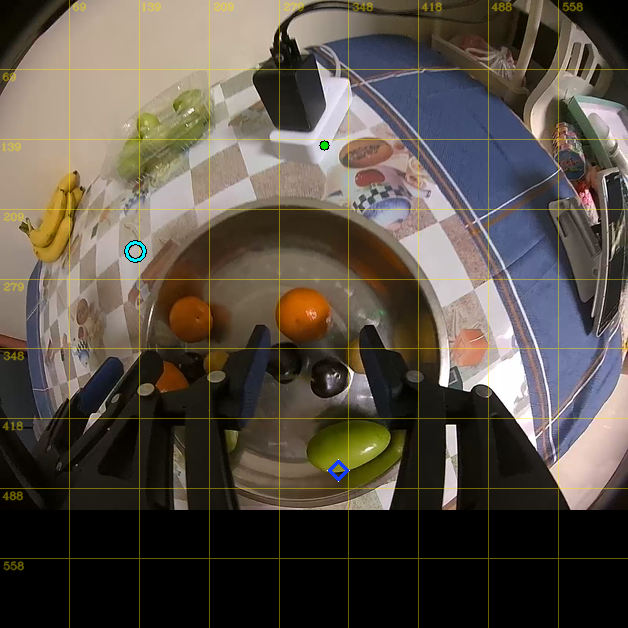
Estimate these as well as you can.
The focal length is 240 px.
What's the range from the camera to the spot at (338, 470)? Estimated at 12 centimeters.
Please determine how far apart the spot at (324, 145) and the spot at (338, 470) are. Around 26 centimeters, point to point.
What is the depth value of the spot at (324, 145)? Approximately 20 centimeters.
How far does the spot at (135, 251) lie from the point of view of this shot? 23 centimeters from the camera.
